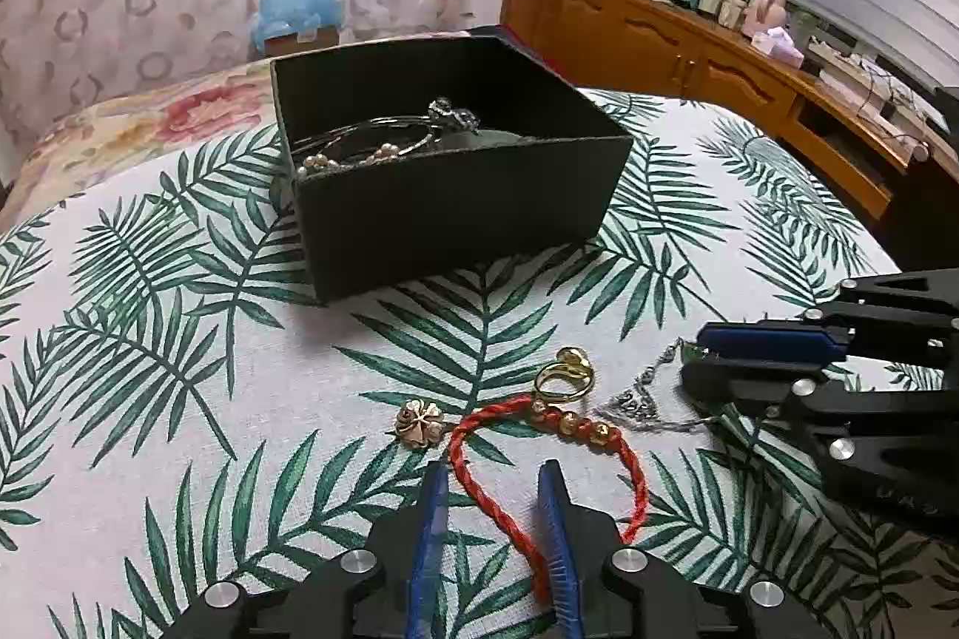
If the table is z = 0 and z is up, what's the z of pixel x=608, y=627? Pixel x=608, y=627 is 2.2 inches above the table.
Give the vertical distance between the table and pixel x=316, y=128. Measured up from the table, pixel x=316, y=128 is at 0.6 inches.
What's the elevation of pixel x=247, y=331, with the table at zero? Relative to the table, the height of pixel x=247, y=331 is 0.0 inches.
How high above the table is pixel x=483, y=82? Measured up from the table, pixel x=483, y=82 is at 1.2 inches.
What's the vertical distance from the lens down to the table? The lens's height over the table is 5.1 inches.
